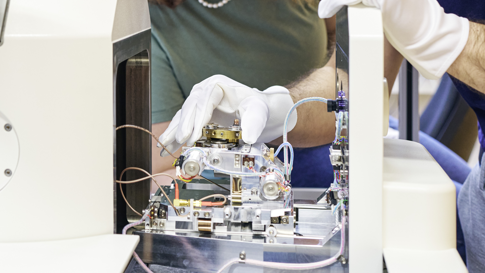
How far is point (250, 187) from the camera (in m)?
1.147
